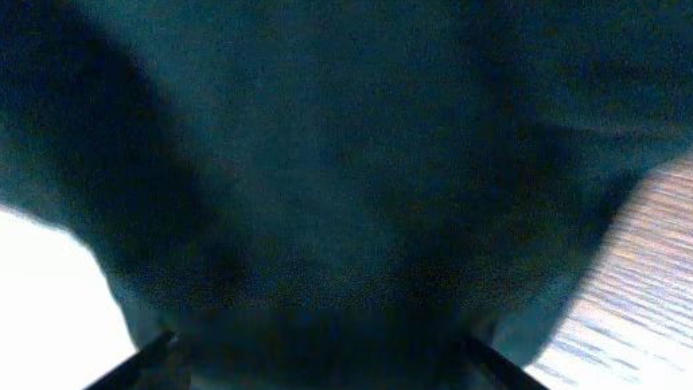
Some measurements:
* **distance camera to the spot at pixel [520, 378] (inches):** 2.8
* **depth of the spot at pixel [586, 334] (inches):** 5.7
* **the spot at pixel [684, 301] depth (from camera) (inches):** 5.3
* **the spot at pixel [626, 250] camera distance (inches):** 5.4
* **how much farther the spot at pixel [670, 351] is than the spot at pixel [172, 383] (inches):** 2.0
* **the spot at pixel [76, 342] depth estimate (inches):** 10.2
